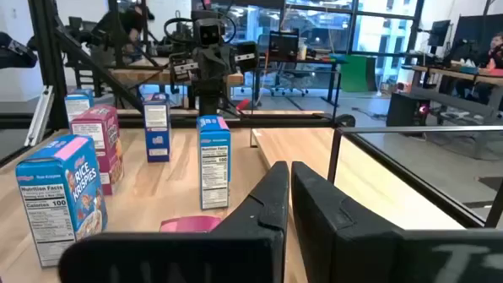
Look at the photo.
With 0.2 m more along my pointing direction, would I still be short of the pink Raisin Bran cereal box at pixel x=94, y=123?
yes
How far am I from the blue cereal box at pixel x=56, y=173, measured at the fingertips? A rough figure will do.
0.26 m
Tell me the sideways offset of the pink Raisin Bran cereal box at pixel x=94, y=123 relative to the end effector. A rough figure will do.
0.25 m to the left
